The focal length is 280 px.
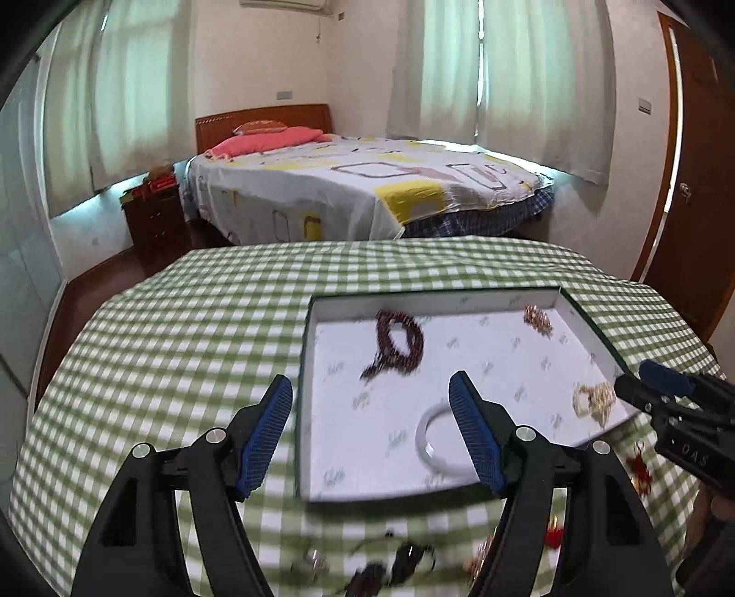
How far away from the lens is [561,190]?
131.0 cm

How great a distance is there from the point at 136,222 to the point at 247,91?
1.445 meters

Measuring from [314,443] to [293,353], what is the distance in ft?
0.339

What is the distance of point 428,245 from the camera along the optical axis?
1.668 ft

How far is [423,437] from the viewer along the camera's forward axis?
0.200 m

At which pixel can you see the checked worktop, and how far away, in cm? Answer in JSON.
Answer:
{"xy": [183, 331], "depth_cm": 29.6}

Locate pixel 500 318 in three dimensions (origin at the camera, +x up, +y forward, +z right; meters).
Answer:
(-0.013, 0.320, 0.158)

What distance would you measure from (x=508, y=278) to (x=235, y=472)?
418 mm

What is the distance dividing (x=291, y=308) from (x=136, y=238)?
1916 mm

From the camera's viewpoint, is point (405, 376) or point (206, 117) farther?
point (206, 117)

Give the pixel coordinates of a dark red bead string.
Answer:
[398,342]

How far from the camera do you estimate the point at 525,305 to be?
31.4 cm

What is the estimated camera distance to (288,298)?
13.82 inches

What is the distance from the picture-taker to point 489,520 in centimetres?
14.3

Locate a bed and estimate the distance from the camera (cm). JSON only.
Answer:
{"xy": [367, 184], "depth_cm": 58.1}

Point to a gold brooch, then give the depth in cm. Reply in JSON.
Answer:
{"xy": [538, 320], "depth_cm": 30.2}

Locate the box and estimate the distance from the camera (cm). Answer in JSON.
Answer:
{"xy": [591, 331], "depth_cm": 26.4}

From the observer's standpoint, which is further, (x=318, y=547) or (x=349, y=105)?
(x=349, y=105)

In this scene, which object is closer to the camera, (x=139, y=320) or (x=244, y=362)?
(x=244, y=362)

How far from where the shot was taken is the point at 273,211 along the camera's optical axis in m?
0.823

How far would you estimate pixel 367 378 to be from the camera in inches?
9.86

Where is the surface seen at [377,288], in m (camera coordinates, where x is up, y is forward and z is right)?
(0.025, 0.372, 0.008)
